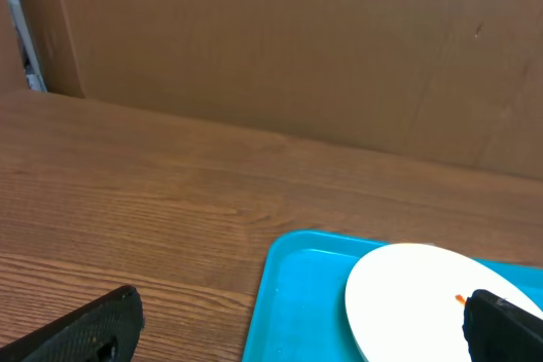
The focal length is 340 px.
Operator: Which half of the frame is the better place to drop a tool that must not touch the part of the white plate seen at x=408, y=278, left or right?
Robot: left
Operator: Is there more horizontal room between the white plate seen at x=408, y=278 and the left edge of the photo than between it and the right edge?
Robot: yes
